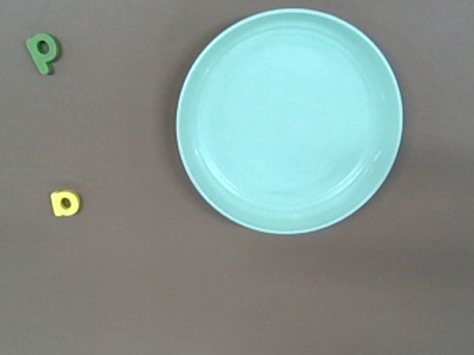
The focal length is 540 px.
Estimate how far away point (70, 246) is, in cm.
53.8
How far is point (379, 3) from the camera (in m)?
0.466
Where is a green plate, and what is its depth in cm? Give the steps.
Pixel: (288, 121)
Opposite edges: (175, 121), (403, 121)
Size in the image = 403 - 175 = 228 px
Real size ≈ 19.8 cm
Distance from the camera = focal length × real size / size in the image = 540 × 19.8 / 228 = 46.9 cm
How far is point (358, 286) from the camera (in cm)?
55.3
